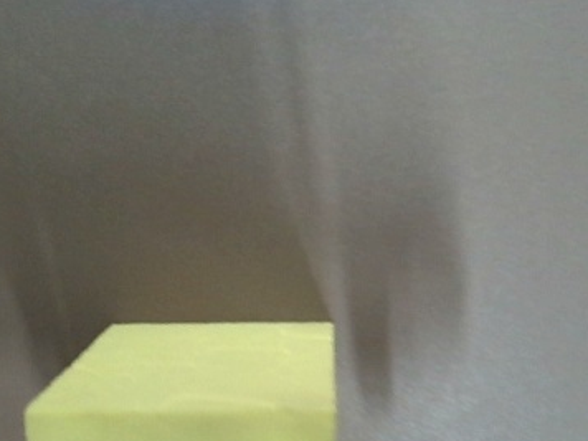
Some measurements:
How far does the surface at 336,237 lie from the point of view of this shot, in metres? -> 0.178
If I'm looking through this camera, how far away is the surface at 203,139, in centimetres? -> 17.5
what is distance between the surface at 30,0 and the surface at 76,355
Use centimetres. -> 9.8
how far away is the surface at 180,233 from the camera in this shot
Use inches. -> 7.0
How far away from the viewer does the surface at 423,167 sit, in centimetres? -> 17.5
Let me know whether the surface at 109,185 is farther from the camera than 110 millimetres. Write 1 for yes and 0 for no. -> 1
